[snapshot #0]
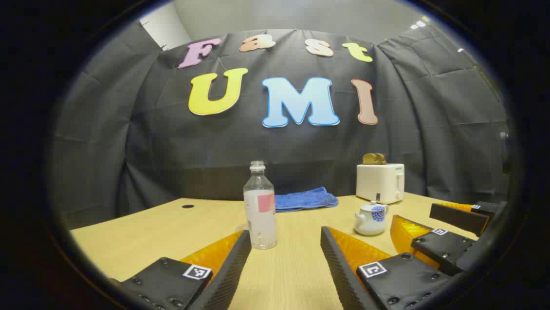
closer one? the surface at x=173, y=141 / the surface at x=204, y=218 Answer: surface at x=204, y=218
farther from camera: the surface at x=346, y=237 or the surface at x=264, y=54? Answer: surface at x=264, y=54
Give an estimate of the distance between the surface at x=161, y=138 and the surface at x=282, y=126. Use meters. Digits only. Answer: 0.685
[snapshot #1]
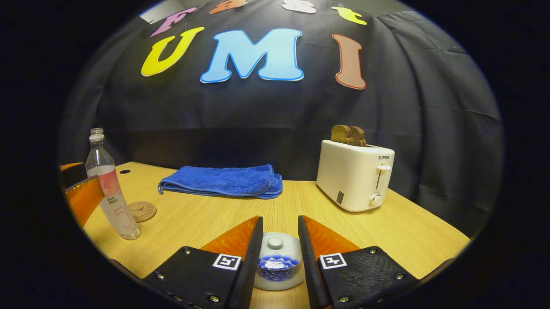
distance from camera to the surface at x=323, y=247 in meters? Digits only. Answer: 0.080
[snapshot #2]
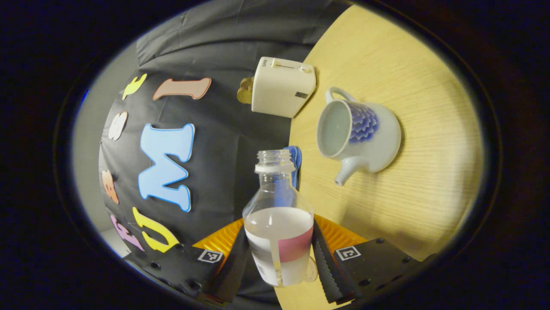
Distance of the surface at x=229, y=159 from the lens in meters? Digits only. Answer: 0.478
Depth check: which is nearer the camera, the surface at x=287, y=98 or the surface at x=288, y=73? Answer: surface at x=288, y=73
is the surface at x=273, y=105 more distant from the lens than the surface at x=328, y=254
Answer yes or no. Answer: yes
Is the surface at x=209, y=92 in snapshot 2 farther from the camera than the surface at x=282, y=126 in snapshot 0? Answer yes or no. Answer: no
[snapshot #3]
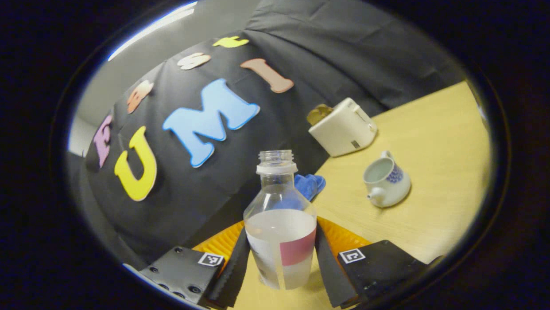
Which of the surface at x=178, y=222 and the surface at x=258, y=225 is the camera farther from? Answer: surface at x=178, y=222
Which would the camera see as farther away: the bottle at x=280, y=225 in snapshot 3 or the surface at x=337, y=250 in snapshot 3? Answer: bottle at x=280, y=225 in snapshot 3
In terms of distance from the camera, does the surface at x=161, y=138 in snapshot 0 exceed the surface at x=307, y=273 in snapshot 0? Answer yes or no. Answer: yes
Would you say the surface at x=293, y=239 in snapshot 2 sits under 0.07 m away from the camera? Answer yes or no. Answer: no
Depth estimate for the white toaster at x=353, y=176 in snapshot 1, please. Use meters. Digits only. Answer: 0.271
